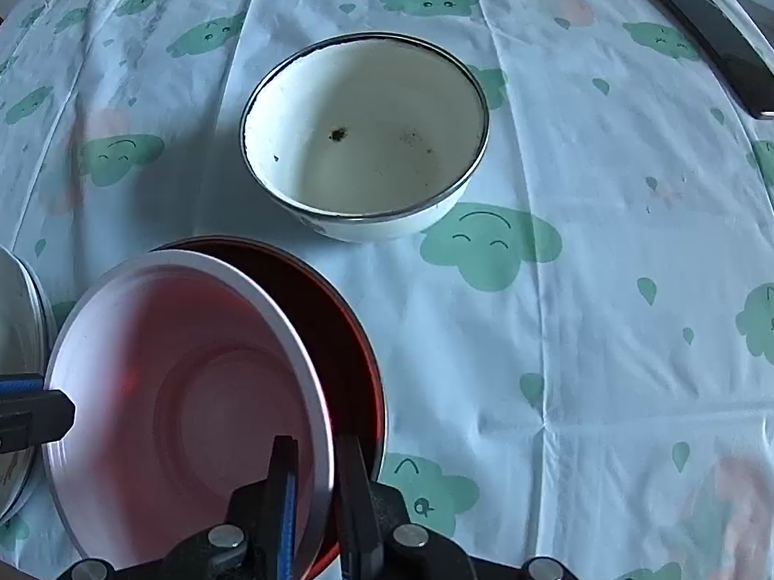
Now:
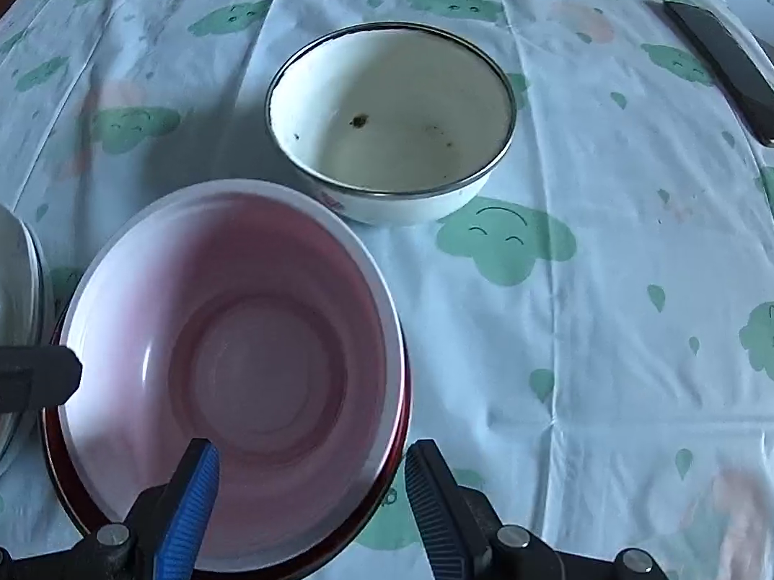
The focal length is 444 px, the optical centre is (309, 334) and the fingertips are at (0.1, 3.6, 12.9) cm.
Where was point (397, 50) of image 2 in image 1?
[368, 61]
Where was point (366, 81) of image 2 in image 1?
[340, 95]
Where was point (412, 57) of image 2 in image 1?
[384, 66]
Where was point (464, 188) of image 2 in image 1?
[440, 202]
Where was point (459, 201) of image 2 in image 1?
[440, 211]
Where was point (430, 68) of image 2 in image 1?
[402, 76]
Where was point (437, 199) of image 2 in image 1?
[414, 216]
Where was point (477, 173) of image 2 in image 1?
[453, 185]
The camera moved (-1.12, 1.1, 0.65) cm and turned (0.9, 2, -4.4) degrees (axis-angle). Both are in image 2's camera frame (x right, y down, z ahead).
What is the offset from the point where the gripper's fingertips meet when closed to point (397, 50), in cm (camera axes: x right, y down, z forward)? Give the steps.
Match in image 1: (368, 61)
Lens distortion: too large to triangulate
Estimated depth: about 18.3 cm
Right of the camera: about 4.4 cm
Down from the camera: about -14.0 cm
From the fingertips = (right, down, depth) - fingertips = (4.4, -14.0, 18.3) - (0.1, 3.6, 12.9) = (4.3, -17.6, 5.4) cm
Between the fingers? no
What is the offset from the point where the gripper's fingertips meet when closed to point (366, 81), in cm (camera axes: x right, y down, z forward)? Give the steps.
Match in image 1: (340, 95)
Lens distortion: too large to triangulate
Estimated depth: about 20.4 cm
Right of the camera: about 3.0 cm
Down from the camera: about -13.2 cm
From the fingertips = (right, down, depth) - fingertips = (3.0, -13.2, 20.4) - (0.1, 3.6, 12.9) = (2.9, -16.8, 7.5) cm
Between the fingers? no
